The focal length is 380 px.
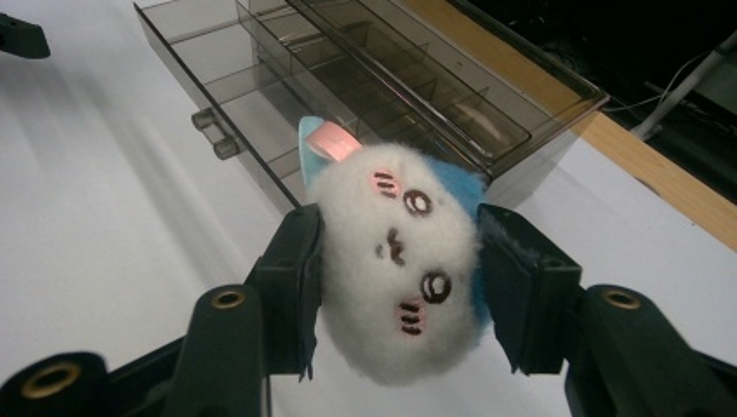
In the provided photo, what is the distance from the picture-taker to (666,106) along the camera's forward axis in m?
1.408

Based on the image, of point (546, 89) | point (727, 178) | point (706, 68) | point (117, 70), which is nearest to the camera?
point (546, 89)

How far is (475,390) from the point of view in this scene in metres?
0.224

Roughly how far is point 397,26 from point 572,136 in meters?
0.187

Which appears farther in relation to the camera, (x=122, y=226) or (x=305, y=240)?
(x=122, y=226)

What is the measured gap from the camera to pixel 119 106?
1.024 feet

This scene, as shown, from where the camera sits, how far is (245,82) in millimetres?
237

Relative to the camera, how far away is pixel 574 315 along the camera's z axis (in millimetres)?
68

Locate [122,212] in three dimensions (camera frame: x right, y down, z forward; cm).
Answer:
(-16.7, 0.2, 25.7)

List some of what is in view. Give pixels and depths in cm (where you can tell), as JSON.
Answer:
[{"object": "small white plush toy", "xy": [400, 268], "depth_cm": 8.3}, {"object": "drawer", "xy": [263, 96]}]

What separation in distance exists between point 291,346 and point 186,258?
7.90 inches

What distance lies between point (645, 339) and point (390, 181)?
55mm

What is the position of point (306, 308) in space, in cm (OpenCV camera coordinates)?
(-1.2, 2.0, 7.5)

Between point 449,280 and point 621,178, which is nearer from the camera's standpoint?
point 449,280

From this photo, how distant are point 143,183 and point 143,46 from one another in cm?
17.3

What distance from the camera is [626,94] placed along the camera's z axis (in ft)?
5.211

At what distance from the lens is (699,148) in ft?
4.834

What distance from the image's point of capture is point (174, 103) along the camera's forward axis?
324 millimetres
